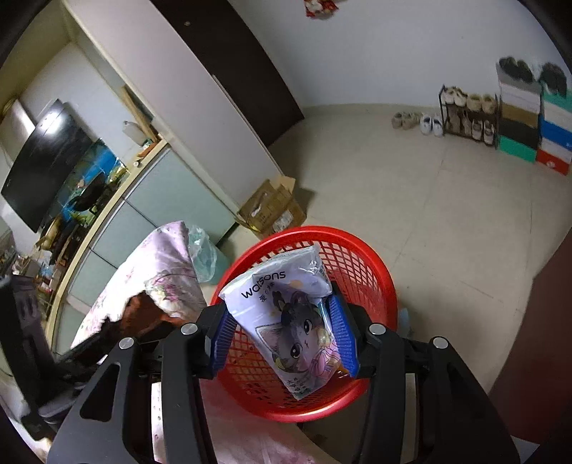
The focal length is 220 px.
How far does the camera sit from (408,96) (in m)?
1.228

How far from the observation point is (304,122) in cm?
206.1

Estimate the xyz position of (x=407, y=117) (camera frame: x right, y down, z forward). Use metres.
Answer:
(0.886, -0.838, 1.230)

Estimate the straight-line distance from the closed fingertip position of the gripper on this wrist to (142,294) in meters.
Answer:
0.131

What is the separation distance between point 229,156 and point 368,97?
1.364m

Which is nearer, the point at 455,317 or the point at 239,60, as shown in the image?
the point at 455,317

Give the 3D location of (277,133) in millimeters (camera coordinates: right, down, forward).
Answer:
(-64, -1027, 2077)

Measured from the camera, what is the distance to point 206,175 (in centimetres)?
100.6

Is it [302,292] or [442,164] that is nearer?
[302,292]

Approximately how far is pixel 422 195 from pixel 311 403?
1076mm

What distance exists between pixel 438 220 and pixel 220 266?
1153 millimetres

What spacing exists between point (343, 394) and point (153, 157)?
1249mm

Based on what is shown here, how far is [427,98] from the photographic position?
112.3 centimetres

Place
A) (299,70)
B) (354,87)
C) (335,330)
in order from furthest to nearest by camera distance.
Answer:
(299,70), (354,87), (335,330)

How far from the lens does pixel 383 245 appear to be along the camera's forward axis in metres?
0.901

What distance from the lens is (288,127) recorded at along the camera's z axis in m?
2.128

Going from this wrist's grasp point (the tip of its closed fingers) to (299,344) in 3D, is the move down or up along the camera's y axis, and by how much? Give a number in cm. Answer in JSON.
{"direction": "down", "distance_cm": 2.0}

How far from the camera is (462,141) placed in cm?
94.4

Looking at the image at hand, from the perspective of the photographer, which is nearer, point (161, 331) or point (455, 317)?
point (161, 331)

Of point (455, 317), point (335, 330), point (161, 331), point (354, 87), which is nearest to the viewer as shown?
point (335, 330)

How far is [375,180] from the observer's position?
1.142m

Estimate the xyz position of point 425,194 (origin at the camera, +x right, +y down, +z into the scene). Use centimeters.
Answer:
(70.7, -19.8, 91.9)

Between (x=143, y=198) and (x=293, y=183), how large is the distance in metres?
0.822

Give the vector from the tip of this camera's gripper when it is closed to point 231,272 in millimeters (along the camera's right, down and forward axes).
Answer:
(-65, 10, 133)

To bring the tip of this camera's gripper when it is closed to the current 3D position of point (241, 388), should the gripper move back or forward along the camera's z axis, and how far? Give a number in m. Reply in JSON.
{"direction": "forward", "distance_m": 0.048}

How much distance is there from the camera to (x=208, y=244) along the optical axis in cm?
112.7

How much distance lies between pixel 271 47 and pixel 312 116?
0.870 metres
